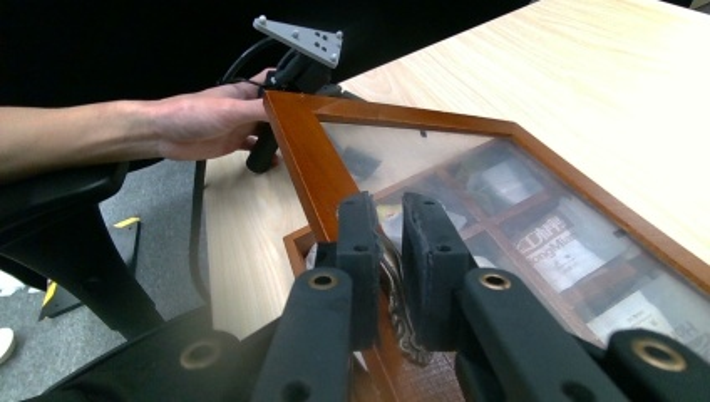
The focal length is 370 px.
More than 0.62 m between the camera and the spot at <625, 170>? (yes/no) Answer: No
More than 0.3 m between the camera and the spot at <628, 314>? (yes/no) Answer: No
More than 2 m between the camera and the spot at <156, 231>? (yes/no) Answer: No
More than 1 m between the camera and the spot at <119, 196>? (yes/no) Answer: Yes
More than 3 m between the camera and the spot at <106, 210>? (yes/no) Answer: No
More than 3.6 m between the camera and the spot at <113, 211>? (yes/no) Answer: No
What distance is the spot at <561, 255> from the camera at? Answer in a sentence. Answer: From the lens, the spot at <561, 255> is about 0.21 m away.
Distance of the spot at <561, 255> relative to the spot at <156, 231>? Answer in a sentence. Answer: The straight-line distance between the spot at <156, 231> and the spot at <561, 255> is 1.59 m.
